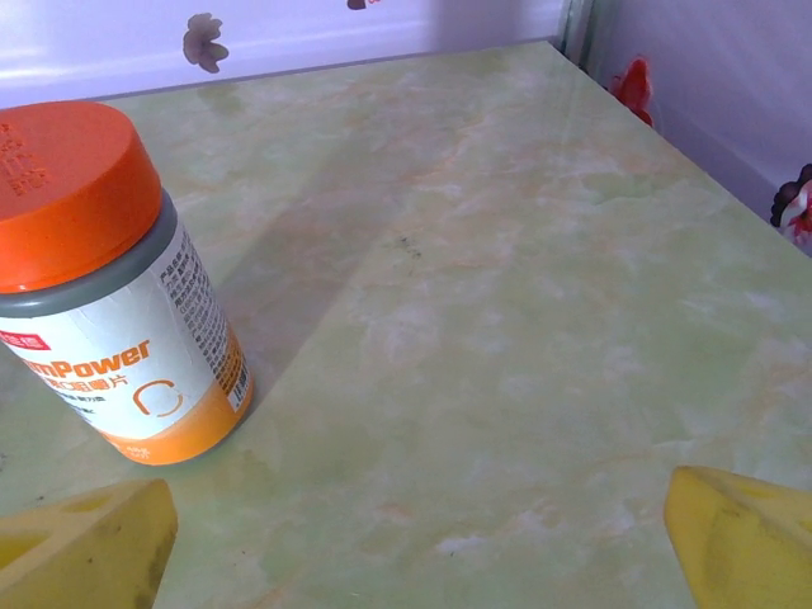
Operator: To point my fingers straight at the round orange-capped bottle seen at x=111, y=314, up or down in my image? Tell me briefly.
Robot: Looks like up.
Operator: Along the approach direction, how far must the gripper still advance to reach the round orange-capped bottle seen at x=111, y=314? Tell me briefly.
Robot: Roughly 3.6 centimetres.
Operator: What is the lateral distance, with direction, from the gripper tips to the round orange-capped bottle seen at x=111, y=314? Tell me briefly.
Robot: Close to 7.3 centimetres to the left.
